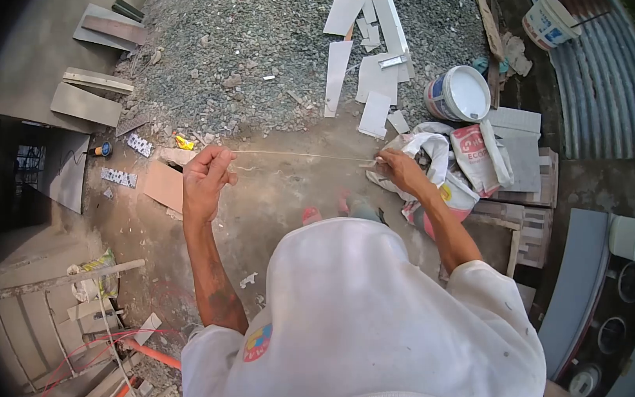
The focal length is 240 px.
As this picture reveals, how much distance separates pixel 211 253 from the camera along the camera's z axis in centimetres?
34.9

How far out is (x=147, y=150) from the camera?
1285mm

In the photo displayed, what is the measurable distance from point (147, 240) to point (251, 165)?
36.09 inches

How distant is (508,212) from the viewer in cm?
108.0

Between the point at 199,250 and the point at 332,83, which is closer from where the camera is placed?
the point at 199,250

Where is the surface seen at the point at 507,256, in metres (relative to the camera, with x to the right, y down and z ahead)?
(1.069, 0.318, 1.025)

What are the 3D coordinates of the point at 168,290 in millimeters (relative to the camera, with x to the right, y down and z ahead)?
(-1069, 630, 1383)

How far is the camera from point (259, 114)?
4.446 feet

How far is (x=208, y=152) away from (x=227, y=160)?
33 mm

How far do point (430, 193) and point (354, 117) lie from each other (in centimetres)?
109.8

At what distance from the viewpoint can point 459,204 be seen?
1116mm

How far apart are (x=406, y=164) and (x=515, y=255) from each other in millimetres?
1117

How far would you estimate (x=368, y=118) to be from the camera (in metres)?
1.41

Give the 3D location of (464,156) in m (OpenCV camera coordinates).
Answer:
(0.827, -0.249, 1.174)

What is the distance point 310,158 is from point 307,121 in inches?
8.98

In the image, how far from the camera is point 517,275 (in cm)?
96.9

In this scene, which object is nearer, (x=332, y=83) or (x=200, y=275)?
(x=200, y=275)

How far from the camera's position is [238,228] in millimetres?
1406

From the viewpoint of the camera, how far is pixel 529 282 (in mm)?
929

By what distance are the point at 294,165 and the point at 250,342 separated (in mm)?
1223
